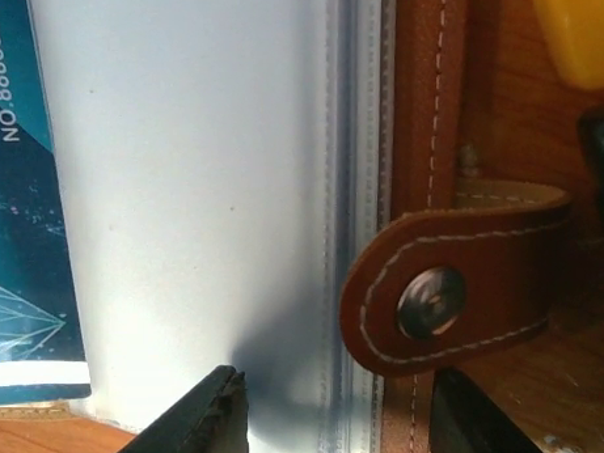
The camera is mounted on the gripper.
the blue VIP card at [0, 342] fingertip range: 66 mm
